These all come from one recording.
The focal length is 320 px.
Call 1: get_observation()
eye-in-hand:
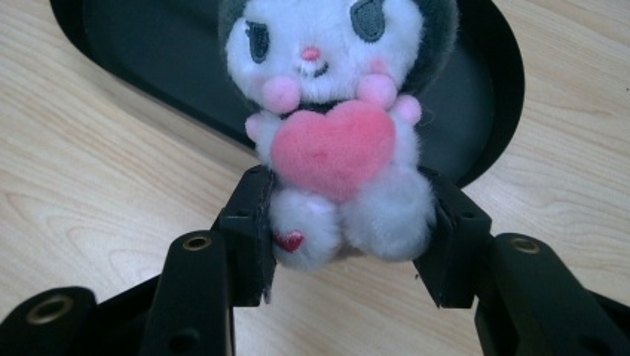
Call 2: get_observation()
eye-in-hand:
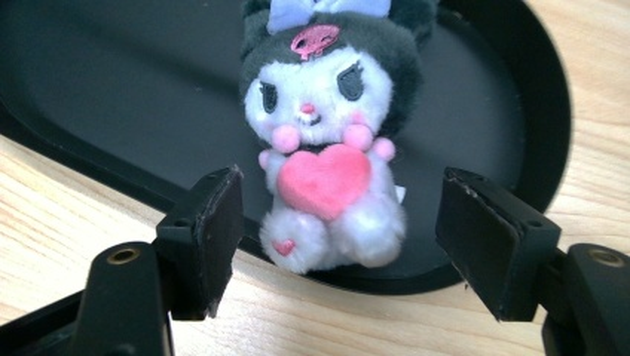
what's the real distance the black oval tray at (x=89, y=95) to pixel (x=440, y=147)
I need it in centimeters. 18.2 cm.
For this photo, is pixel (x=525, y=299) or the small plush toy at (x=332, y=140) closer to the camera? Pixel (x=525, y=299).
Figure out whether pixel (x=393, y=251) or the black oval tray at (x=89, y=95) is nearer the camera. Pixel (x=393, y=251).
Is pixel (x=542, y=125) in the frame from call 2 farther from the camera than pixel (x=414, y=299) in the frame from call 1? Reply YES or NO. NO.
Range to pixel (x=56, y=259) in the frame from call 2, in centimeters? 15.6 cm.
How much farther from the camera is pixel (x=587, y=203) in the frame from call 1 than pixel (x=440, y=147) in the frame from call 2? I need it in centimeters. 4.1 cm.
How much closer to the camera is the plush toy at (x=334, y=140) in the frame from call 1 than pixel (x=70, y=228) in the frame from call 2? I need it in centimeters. 8.7 cm.
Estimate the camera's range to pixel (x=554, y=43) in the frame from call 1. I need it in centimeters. 22.2 cm.
